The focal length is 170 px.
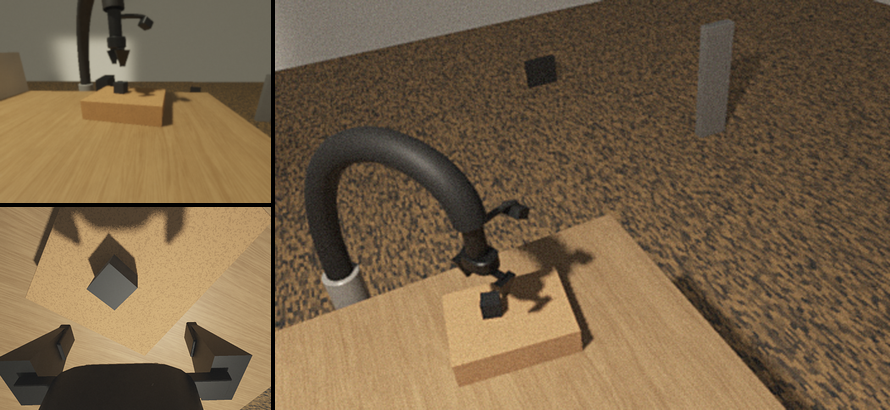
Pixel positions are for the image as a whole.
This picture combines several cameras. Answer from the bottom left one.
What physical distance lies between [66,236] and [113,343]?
23.1 centimetres

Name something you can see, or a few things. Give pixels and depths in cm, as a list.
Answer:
- box (152,251): 20.8 cm
- block (113,283): 18.7 cm

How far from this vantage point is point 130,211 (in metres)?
0.19

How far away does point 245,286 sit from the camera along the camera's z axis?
0.973 ft

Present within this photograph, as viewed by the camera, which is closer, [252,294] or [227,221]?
[227,221]

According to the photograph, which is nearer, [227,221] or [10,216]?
[227,221]

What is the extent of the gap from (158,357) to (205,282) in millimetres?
222

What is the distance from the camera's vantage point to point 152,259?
0.21 m

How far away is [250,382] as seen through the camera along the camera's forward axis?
42.9cm

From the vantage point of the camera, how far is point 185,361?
39.4 cm

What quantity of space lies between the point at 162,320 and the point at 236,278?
154 mm

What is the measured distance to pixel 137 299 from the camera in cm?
24.1

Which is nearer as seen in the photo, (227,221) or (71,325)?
(227,221)

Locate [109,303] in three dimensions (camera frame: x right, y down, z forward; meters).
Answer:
(-0.030, -0.006, 0.200)

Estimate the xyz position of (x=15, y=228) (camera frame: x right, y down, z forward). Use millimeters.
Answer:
(-176, -117, 260)

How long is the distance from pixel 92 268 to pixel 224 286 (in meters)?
0.23

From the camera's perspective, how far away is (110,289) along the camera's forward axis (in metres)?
0.19

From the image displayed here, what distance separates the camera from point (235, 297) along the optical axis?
308mm
